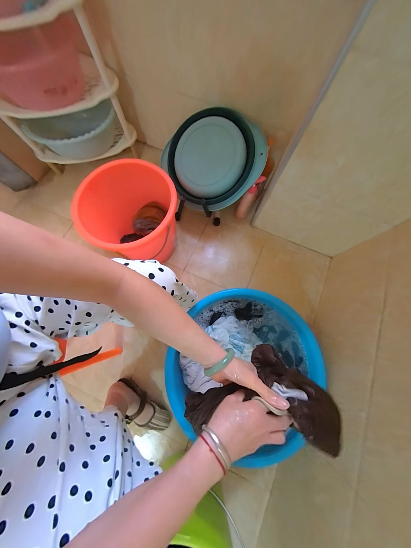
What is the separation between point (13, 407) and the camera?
1.064 ft

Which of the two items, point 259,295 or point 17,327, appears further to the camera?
point 259,295

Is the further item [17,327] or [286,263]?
[286,263]

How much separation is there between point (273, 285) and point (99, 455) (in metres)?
0.782

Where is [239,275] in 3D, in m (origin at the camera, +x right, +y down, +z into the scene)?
(0.156, 0.007, 0.798)

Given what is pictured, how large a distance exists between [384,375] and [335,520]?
34.3 cm

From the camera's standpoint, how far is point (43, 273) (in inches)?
6.62

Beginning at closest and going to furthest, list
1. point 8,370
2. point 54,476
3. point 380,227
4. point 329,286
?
point 54,476
point 8,370
point 380,227
point 329,286

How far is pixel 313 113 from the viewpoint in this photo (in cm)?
40.3

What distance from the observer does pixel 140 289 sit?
0.833ft

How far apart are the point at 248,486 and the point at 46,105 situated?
147.0 centimetres

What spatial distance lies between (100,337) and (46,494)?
1.611 feet

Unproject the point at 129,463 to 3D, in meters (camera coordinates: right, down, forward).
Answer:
(-0.175, 0.436, 0.397)

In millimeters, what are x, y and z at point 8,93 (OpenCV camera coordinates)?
(-630, -575, 551)

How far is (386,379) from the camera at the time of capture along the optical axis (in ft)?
1.337

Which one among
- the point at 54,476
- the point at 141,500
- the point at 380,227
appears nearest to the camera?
the point at 141,500

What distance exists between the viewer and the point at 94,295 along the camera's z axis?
0.226 metres

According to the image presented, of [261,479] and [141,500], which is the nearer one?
[141,500]

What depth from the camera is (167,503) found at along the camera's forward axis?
8.29 inches

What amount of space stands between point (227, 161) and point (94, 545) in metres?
0.867

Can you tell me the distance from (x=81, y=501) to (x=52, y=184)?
4.056 feet

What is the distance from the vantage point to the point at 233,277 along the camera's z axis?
796 mm

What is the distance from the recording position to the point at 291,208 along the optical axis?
0.656 m
